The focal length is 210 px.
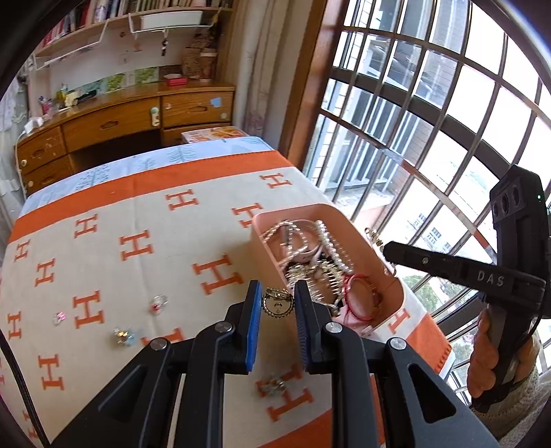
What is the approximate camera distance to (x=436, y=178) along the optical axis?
442 mm

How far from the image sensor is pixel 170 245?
251mm

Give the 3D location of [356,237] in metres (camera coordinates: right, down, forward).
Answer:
(0.109, 0.005, 0.265)

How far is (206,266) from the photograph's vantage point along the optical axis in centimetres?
24.2

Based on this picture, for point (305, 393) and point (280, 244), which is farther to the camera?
point (280, 244)

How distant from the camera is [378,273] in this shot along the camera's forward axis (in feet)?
0.787

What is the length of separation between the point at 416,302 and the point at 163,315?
1.103ft

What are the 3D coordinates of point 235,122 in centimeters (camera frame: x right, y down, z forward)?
(-18.6, -54.2, 91.6)

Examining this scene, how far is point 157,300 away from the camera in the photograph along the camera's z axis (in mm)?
199

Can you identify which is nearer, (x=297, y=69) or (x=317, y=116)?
(x=297, y=69)

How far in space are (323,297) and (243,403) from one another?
142 mm

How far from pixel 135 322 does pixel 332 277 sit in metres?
0.228

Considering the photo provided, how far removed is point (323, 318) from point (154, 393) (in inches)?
2.89

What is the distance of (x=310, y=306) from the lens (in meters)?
0.095

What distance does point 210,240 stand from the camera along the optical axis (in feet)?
0.886

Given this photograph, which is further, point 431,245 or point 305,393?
point 431,245

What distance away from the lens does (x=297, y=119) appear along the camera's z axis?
76.5cm

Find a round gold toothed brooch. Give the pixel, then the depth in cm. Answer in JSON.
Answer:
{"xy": [277, 304], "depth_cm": 12.1}
